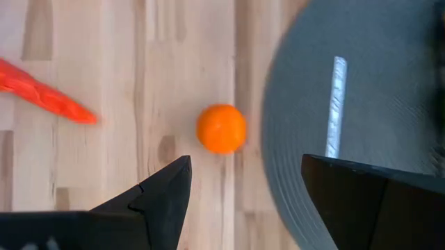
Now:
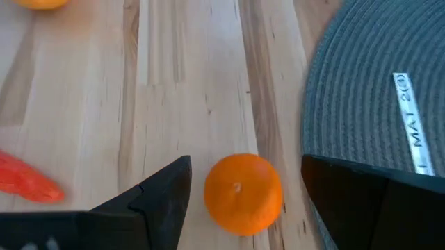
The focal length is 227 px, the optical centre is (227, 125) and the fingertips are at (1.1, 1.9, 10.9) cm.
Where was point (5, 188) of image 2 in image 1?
[54, 111]
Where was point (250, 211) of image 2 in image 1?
[224, 141]
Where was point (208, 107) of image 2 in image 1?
[202, 66]
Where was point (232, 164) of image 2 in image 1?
[216, 112]
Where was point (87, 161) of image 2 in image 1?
[110, 96]
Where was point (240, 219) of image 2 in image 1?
[217, 144]
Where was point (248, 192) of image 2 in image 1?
[224, 129]
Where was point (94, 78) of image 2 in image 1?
[109, 29]
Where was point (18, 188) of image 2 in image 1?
[63, 112]
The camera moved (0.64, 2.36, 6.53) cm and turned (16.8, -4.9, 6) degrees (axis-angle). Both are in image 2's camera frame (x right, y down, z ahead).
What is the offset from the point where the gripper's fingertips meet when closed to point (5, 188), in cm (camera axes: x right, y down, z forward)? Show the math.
In image 1: (54, 111)
Lens distortion: small
Without the rotation = (54, 111) rotated by (-16.8, 4.9, -6) degrees = (80, 194)
Disparity in x = 80 - 5 = 75 px
Pixels from centre = 80 - 227 = -147 px
Depth = (focal length · move right - pixels from centre · move ahead) / disparity = (227 · 0.64 - (-147) · 6.53) / 75 = (145.28 - (-959.91)) / 75 = 1105.19 / 75 = 14.7 cm
Right of the camera ≈ -14.5 cm
Down from the camera ≈ 4.2 cm
Offset = (right, down, depth) - fingertips = (-14.5, 4.2, 14.7) - (1.1, 1.9, 10.9) = (-15.6, 2.3, 3.8) cm
Between the fingers? no
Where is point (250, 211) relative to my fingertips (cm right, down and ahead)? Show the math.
In image 1: (224, 141)
Lens distortion: small
Without the rotation = (224, 141) rotated by (-16.8, 4.9, -6) degrees = (249, 211)
Disparity in x = 249 - 250 = -1 px, too small to triangulate
Depth by eye ≈ 11.2 cm
Right of the camera = (x - centre x) · depth / focal length = (250 - 227) · 11.2 / 227 = 1.1 cm
Down from the camera = (y - centre y) · depth / focal length = (211 - 125) · 11.2 / 227 = 4.2 cm
Offset = (right, down, depth) - fingertips = (1.1, 4.2, 11.2) - (1.1, 1.9, 10.9) = (0.0, 2.3, 0.3) cm
Between the fingers? no
